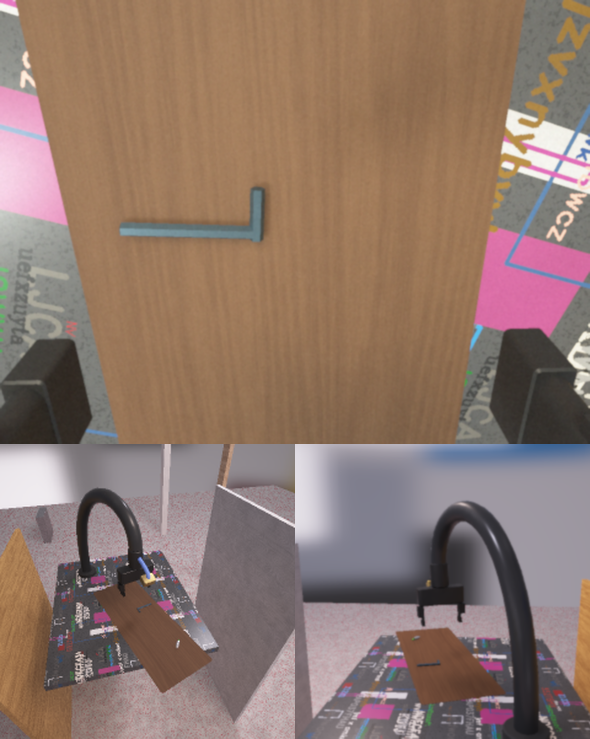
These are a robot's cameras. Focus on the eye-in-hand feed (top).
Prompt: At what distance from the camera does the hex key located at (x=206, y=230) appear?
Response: approx. 219 mm

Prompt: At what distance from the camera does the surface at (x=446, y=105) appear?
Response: approx. 209 mm

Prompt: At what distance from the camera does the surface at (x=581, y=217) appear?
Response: approx. 237 mm

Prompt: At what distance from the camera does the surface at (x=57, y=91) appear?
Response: approx. 197 mm

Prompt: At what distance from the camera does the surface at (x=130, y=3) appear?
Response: approx. 185 mm

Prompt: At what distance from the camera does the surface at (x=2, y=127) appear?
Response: approx. 202 mm

